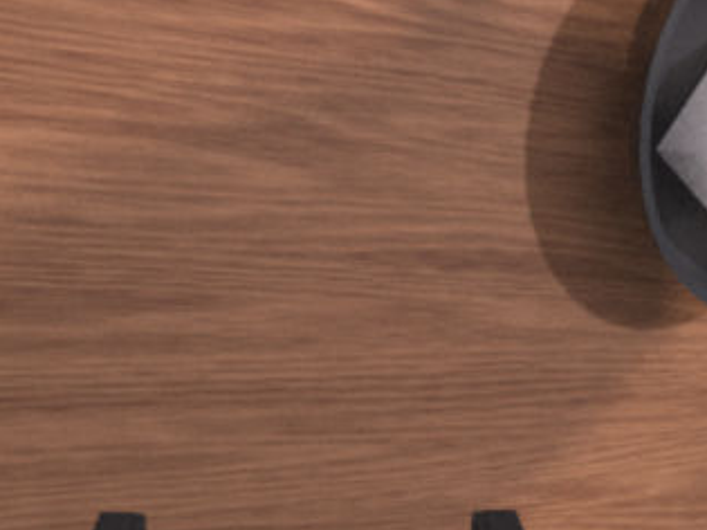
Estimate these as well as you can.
Prompt: In this picture, how far from the camera is the point at <295, 3> in mm? Format: JSON
Response: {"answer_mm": 208}

Prompt: For the point at <654, 468> and the point at <512, 212>, which is farther from the camera? Format: JSON
Response: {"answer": "point at <654, 468>"}

Prompt: The point at <63, 495> is how far from the camera in mm? Format: JSON
Response: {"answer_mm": 202}

Prompt: From the camera, how far is the point at <10, 501> in mm? Format: JSON
Response: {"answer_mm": 197}

